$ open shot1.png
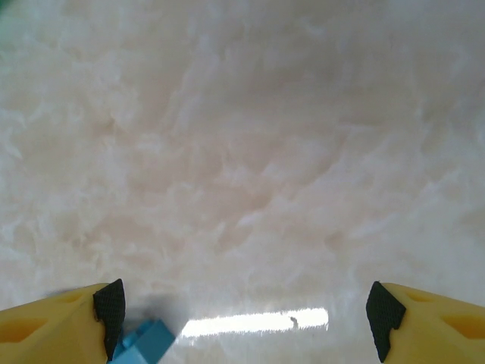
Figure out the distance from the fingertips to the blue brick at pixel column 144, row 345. 5.1 inches
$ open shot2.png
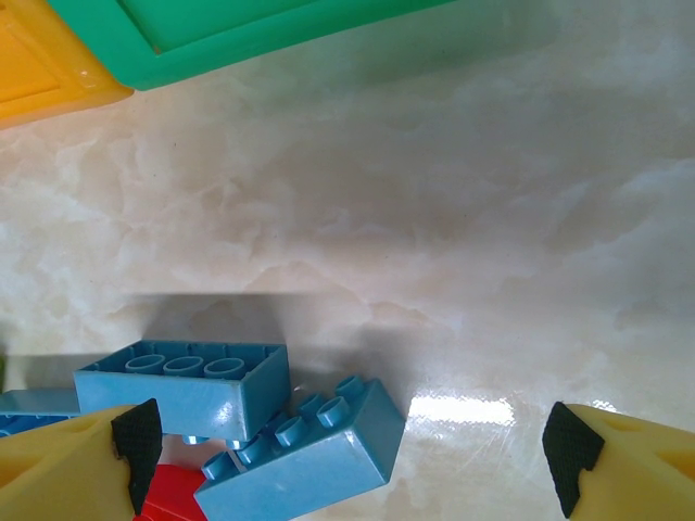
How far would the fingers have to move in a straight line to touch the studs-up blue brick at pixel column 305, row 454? 1.4 inches
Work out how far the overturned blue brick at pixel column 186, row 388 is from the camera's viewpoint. 5.1 inches
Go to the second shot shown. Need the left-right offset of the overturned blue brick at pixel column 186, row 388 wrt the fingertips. 1.9 inches left
